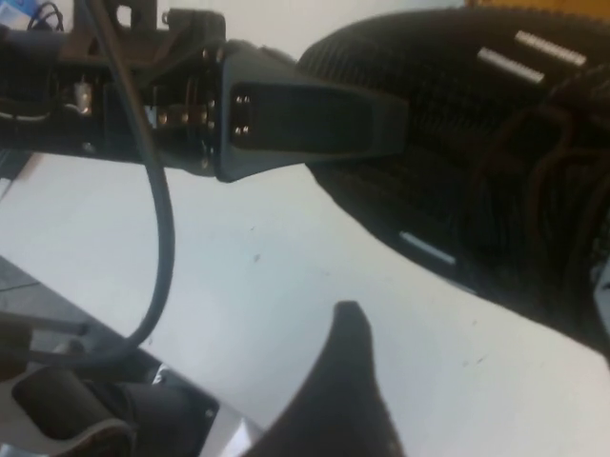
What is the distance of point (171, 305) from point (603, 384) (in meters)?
0.387

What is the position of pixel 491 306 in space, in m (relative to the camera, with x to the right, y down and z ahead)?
(0.142, 0.052, 0.422)

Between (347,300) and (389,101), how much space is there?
292 millimetres

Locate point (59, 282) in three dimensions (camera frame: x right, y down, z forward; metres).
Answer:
(-0.278, 0.056, 0.678)

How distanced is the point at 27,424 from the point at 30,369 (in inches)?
2.28

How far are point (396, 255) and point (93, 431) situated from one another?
0.263 metres

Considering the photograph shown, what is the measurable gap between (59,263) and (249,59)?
1.807 feet

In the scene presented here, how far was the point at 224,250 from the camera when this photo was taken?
22.17 inches

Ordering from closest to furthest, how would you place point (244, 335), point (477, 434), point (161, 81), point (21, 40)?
point (161, 81) < point (21, 40) < point (477, 434) < point (244, 335)

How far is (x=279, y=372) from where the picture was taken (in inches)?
19.68

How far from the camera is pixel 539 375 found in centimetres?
39.5

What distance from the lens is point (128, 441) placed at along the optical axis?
0.422 metres

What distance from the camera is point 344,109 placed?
0.213 meters

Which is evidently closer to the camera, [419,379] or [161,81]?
[161,81]

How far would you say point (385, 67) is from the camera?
21.6cm

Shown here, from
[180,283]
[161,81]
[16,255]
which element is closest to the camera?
[161,81]

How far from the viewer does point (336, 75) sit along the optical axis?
222 mm

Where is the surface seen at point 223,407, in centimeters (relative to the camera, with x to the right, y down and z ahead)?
(-6.7, 15.7, 52.4)

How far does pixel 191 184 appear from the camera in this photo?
0.608m

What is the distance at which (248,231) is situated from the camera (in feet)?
1.817

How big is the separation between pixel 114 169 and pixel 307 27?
27.7cm

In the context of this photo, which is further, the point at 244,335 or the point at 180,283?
the point at 180,283

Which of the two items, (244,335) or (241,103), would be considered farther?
(244,335)
